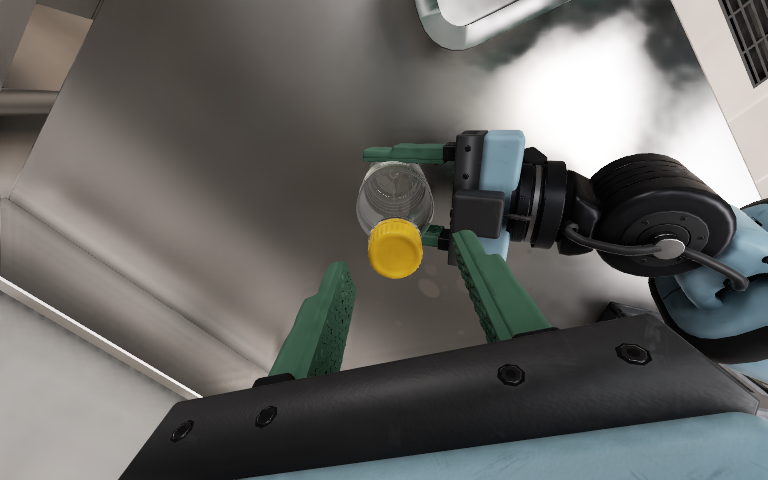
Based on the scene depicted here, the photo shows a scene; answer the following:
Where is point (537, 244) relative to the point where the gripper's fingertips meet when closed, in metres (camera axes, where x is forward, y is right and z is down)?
(0.070, 0.108, -0.009)

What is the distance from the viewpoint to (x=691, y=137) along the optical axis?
328mm

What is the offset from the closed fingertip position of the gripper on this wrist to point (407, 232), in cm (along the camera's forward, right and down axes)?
(0.4, 0.3, -1.6)

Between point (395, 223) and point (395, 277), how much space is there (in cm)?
3.1

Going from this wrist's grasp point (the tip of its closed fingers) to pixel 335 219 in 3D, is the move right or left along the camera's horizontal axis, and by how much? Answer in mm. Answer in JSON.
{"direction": "left", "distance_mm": 74}

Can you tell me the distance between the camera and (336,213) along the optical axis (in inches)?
14.98

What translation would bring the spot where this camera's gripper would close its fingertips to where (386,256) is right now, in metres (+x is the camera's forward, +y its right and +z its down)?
(0.008, -0.008, -0.003)

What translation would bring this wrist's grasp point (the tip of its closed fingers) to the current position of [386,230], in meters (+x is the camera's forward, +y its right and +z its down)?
(0.005, -0.008, -0.017)

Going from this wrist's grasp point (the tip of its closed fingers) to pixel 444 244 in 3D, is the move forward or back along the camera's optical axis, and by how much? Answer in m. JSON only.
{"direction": "forward", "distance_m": 0.112}

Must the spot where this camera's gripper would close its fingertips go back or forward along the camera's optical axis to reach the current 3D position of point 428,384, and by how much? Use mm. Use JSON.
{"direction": "back", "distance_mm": 95}

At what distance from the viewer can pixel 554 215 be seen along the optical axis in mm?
201

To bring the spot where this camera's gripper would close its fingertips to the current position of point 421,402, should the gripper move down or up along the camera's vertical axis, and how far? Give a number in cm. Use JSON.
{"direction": "down", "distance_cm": 1.8}

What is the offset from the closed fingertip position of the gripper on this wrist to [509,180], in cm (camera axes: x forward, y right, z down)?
(6.0, 8.3, -5.6)

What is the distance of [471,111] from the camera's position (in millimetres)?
324

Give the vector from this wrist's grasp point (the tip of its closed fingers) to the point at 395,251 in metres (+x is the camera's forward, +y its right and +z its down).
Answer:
(0.007, -0.003, -0.006)

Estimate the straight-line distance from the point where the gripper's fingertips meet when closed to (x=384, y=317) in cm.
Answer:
31.7

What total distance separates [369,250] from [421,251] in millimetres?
29

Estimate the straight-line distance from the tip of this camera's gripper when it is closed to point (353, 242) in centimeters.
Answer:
25.1

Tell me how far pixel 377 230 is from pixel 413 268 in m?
0.030

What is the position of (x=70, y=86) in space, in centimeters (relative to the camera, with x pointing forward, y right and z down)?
(32.7, -35.6, -17.4)
